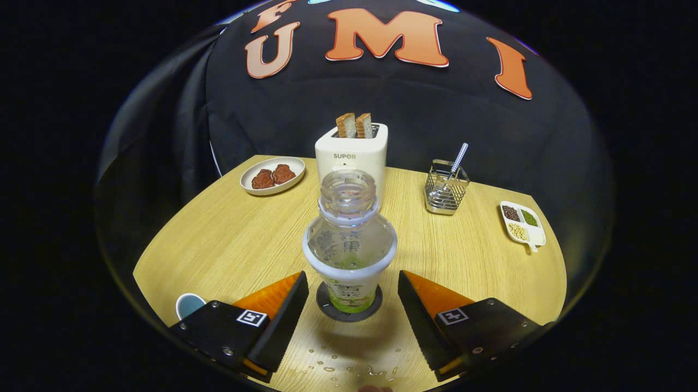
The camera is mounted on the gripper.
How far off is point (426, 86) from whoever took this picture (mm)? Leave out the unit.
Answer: 338
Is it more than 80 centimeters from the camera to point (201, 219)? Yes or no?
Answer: no
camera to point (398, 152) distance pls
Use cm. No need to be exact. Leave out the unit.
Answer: 50
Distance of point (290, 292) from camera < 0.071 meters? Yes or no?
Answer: no
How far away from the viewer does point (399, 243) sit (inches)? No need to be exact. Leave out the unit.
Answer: 12
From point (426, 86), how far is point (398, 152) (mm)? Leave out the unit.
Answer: 244
